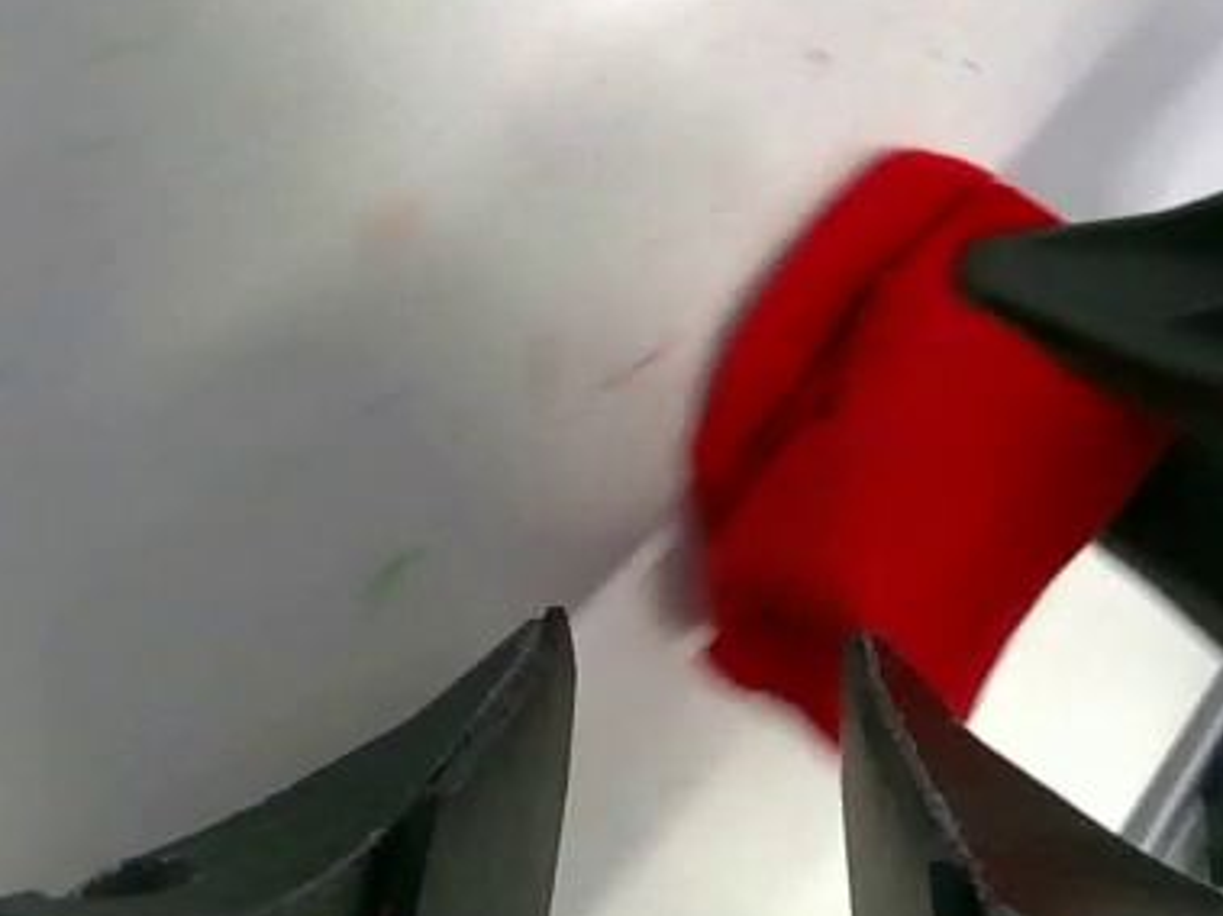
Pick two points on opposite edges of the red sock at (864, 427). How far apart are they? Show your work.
Physical size ≈ 5.5 cm
Edge pixels: (740, 333), (1057, 572)
Apparent size = √((1057 − 740)² + (572 − 333)²) = 397 px
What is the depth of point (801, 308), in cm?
18.0
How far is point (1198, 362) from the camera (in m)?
0.157
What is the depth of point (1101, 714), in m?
0.312
